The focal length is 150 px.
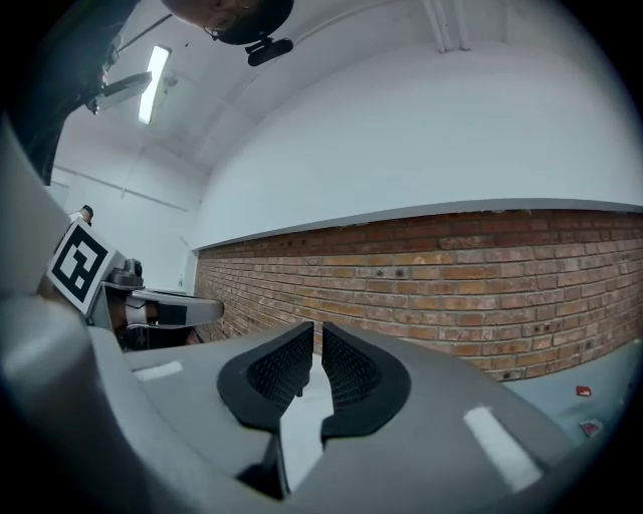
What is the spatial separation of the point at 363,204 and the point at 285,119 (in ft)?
4.36

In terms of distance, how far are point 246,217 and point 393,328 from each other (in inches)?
46.86

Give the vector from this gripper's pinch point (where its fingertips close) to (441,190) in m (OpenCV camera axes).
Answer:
(0.423, -0.265, 0.311)

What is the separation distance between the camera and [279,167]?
99.0cm

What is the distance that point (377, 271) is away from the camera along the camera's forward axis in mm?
632

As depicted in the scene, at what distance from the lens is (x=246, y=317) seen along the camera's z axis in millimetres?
1096

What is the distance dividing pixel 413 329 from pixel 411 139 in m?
0.79

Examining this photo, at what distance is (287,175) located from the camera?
0.91 meters

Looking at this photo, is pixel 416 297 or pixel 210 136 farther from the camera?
pixel 210 136

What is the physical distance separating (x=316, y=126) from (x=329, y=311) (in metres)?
1.16

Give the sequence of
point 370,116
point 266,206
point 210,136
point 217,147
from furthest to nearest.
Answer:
point 217,147
point 210,136
point 266,206
point 370,116

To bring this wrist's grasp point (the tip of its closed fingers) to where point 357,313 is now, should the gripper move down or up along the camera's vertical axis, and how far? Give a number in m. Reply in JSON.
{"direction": "down", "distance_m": 0.225}

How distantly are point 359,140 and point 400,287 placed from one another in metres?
0.73

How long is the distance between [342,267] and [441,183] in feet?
1.79

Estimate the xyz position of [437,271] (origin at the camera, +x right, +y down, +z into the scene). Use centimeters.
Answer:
(45.1, 7.6, 49.6)

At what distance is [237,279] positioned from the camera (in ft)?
4.19

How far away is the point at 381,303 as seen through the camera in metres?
0.59

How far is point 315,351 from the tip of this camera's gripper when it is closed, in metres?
0.76

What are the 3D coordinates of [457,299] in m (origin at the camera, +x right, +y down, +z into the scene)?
(0.508, 0.177, 0.432)

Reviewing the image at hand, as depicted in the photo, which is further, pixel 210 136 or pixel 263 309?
pixel 210 136

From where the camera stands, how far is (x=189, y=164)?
7.188 ft

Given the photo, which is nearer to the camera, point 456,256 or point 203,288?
point 456,256

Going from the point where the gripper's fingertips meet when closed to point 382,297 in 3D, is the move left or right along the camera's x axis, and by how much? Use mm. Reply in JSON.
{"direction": "right", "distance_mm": 268}

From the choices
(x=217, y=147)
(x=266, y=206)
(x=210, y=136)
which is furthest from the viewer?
(x=217, y=147)

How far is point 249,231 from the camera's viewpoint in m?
1.03

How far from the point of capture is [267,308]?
97.3 centimetres

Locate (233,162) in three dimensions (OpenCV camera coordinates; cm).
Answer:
(-118.5, -122.9, 173.0)
